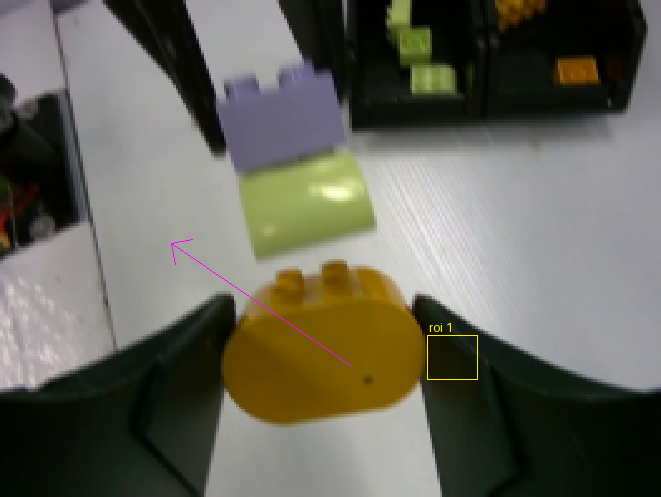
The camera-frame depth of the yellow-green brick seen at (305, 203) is 10.6 centimeters.
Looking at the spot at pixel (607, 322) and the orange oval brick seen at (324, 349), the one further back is the spot at pixel (607, 322).
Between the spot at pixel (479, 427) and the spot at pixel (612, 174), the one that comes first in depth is the spot at pixel (479, 427).
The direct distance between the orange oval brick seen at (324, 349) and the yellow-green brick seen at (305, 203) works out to 4.6 centimeters.
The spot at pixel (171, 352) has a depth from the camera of 9.1 centimeters.
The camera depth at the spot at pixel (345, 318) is 12.2 centimeters.
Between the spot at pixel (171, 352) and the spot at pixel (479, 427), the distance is 6.6 centimeters.
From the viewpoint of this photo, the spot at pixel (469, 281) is 36.1 centimeters away.
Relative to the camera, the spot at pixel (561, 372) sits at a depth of 7.9 centimeters.
